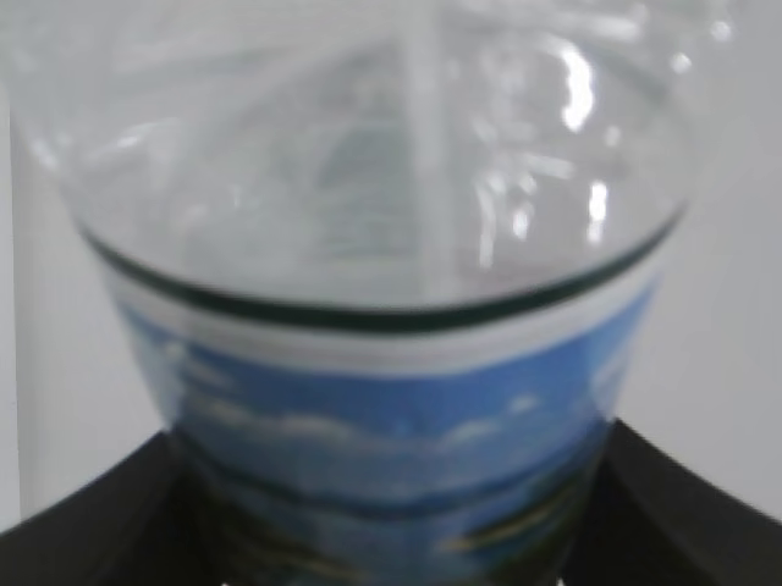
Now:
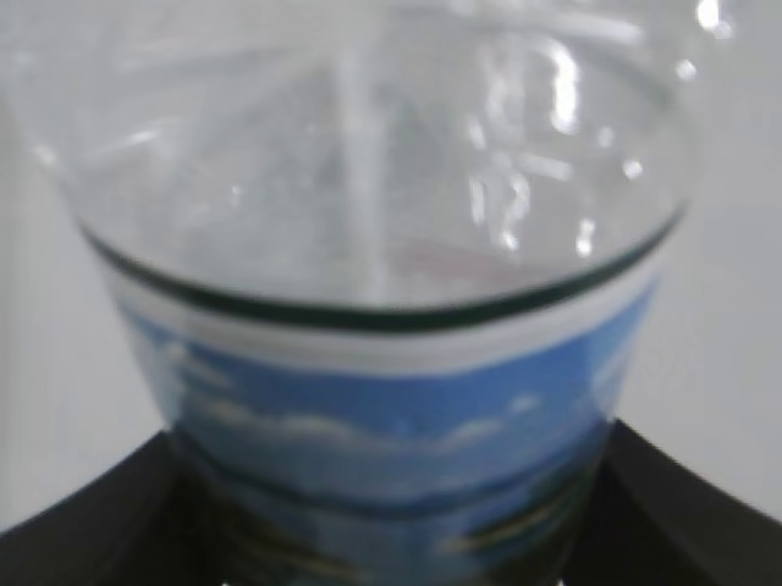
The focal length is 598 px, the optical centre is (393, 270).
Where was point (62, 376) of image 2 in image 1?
[91, 392]
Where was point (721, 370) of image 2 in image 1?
[749, 352]
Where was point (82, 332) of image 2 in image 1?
[107, 348]
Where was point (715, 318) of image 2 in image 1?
[740, 299]
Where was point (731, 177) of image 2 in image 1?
[748, 155]
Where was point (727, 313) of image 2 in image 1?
[752, 294]
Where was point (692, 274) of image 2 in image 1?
[713, 256]
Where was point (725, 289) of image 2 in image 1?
[748, 270]
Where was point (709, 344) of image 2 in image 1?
[735, 327]
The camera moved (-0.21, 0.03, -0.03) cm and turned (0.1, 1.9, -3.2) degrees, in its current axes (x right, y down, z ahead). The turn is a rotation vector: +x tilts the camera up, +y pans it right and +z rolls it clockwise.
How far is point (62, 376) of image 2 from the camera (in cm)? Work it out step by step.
In image 1: (91, 392)
Lens distortion: small
Corrected for the turn = (91, 392) rotated by (-0.1, -1.9, 3.2) degrees = (59, 377)
Disparity in x = 59 - 62 = -3 px, too small to triangulate
Depth ≈ 38.1 cm
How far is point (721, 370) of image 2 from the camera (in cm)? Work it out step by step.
In image 1: (749, 352)
Lens distortion: small
Corrected for the turn = (749, 352) rotated by (-0.1, -1.9, 3.2) degrees = (718, 370)
Disparity in x = 718 - 721 = -3 px, too small to triangulate
Depth ≈ 32.7 cm
